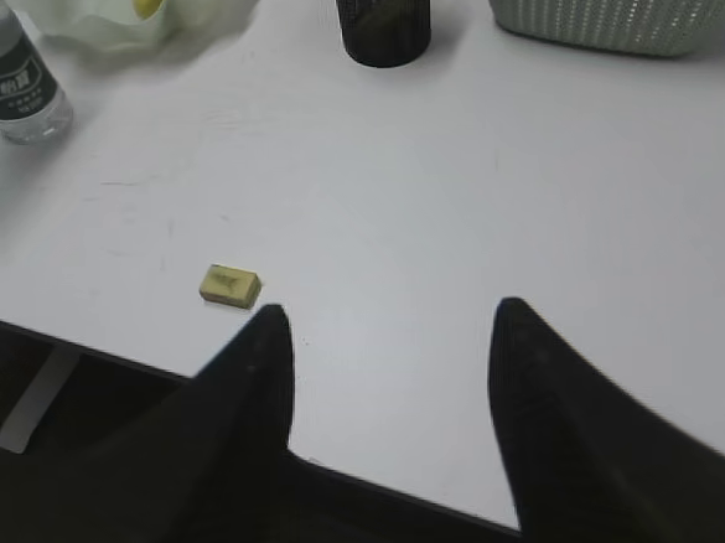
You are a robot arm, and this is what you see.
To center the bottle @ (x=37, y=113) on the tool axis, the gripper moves 0.26 m left and 0.04 m down.
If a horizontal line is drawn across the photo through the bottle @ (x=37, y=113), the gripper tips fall below it.
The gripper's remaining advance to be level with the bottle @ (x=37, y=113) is 0.36 m.
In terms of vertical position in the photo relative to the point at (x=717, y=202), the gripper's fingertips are further down.
